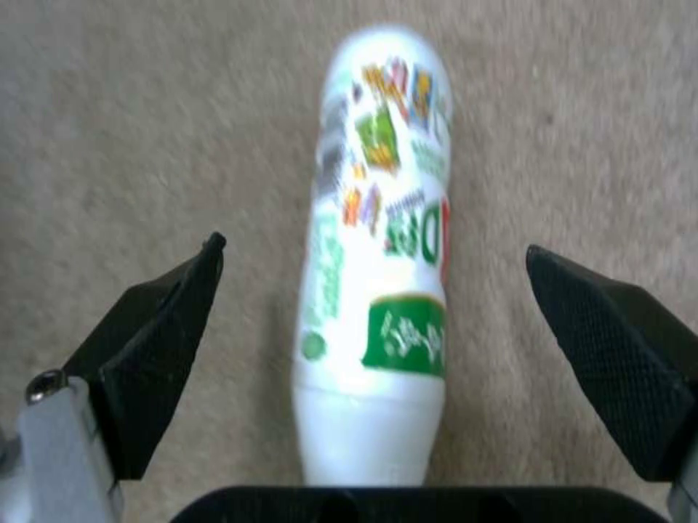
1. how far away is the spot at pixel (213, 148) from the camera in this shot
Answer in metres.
0.192
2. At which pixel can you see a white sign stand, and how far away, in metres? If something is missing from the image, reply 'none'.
none
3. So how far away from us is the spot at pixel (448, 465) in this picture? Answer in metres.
0.155
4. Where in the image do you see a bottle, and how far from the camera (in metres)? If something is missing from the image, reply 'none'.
(374, 240), 0.115m
